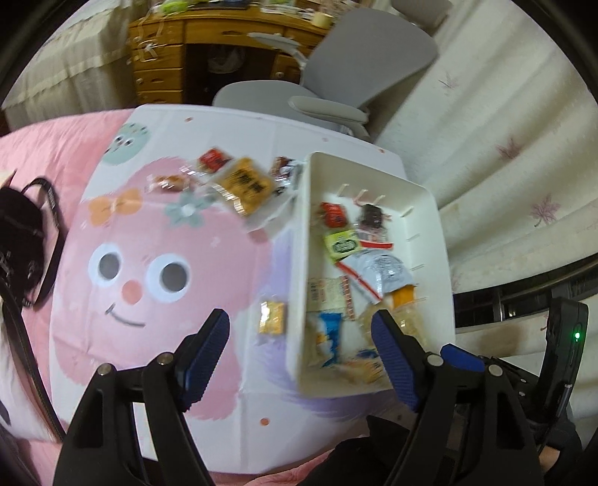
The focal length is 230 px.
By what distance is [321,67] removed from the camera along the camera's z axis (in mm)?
683

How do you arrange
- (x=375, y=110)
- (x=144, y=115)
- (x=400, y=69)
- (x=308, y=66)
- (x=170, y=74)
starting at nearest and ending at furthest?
(x=144, y=115) → (x=400, y=69) → (x=375, y=110) → (x=308, y=66) → (x=170, y=74)

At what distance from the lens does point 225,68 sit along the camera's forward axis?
42.48 inches

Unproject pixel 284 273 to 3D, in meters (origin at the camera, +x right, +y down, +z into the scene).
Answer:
(-0.020, 0.028, 0.332)

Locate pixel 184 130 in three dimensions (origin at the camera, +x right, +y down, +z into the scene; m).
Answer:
(-0.226, -0.243, 0.369)

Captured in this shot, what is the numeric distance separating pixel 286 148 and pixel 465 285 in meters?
0.41

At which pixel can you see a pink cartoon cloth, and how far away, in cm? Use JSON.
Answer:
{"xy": [123, 232], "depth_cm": 28.0}

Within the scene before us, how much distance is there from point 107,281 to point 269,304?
0.808ft

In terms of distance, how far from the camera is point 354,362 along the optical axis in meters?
0.26

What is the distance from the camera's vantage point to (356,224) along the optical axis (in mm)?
392

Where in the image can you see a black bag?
[22,239]

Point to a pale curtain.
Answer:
[504,131]

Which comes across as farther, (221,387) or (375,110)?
(375,110)

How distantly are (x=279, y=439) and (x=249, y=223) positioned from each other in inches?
12.26

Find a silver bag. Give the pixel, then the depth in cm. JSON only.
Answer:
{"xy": [381, 272], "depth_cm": 31.1}

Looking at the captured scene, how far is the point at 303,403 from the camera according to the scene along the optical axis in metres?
0.27

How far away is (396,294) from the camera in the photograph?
36.1 centimetres

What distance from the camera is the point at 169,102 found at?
1.01 meters

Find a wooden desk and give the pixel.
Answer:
(168, 56)

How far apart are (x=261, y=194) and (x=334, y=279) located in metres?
0.16

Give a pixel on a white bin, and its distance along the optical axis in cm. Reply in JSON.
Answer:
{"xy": [429, 209], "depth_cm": 36.7}

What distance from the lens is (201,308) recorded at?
28.2cm

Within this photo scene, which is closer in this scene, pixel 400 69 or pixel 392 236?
pixel 392 236
